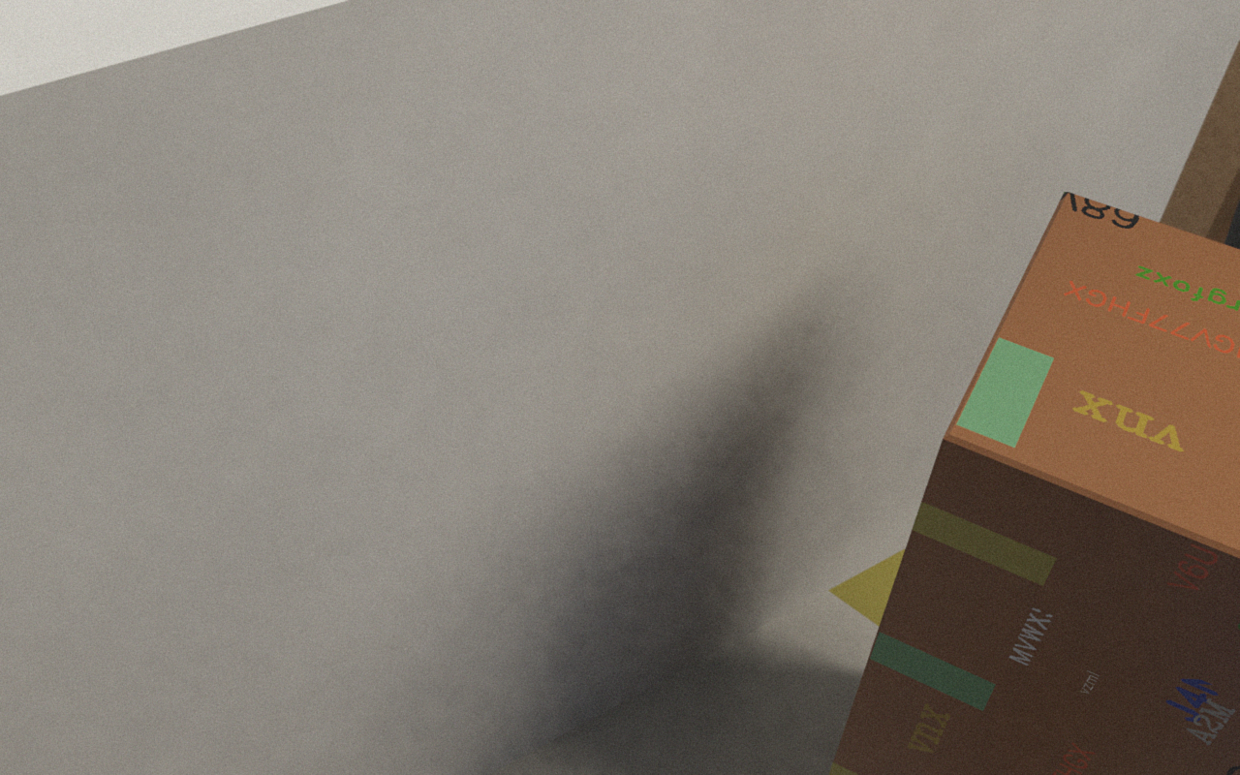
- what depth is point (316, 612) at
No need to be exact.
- about 0.29 m
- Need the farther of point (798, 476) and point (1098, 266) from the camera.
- point (798, 476)
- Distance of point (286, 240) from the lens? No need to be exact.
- about 0.22 m
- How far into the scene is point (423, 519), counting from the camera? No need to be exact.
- about 0.29 m
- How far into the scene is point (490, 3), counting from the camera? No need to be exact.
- about 0.21 m
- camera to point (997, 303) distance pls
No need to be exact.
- about 0.37 m
